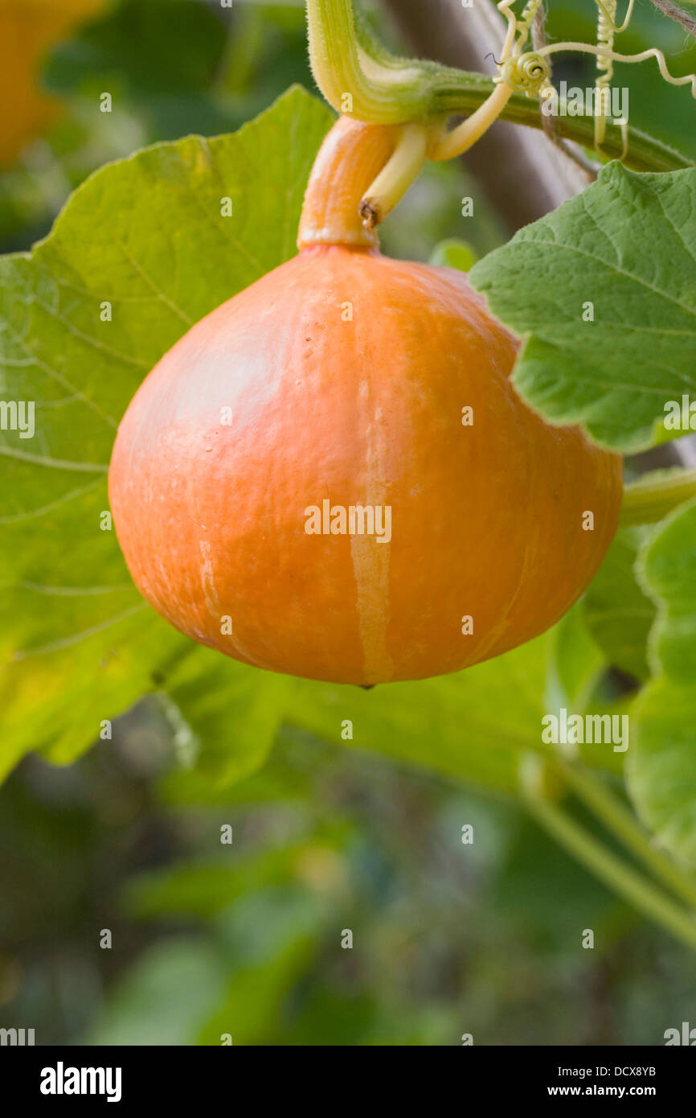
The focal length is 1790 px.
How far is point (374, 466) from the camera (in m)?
0.572
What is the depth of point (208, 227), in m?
0.801
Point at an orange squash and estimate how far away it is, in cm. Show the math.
Location: (355, 465)
Edges: (208, 318), (526, 639)
Apparent size = sqrt((526 - 208)**2 + (639 - 318)**2) = 452 px
Actual size ~ 15.0 cm
Distance from the camera = focal length * actual size / apparent size = 1790 * 15.0 / 452 = 59.4 cm
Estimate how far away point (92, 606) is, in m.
0.857
